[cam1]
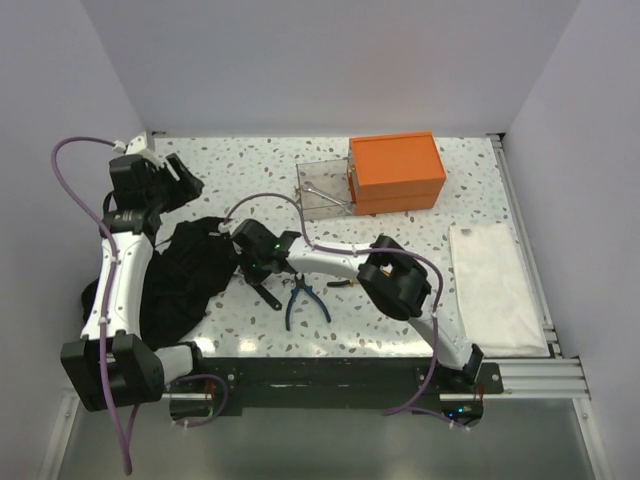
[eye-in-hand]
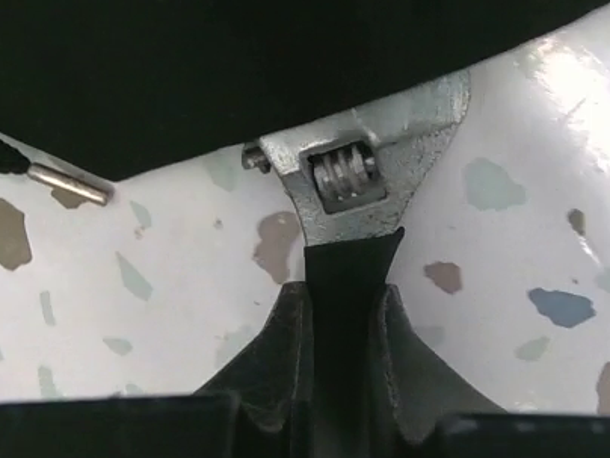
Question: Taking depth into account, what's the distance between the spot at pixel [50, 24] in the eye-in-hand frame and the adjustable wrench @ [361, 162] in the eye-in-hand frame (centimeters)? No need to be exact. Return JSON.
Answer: {"value_cm": 8}

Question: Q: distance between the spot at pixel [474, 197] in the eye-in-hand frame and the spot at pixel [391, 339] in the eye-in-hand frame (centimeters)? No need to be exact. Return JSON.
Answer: {"value_cm": 5}

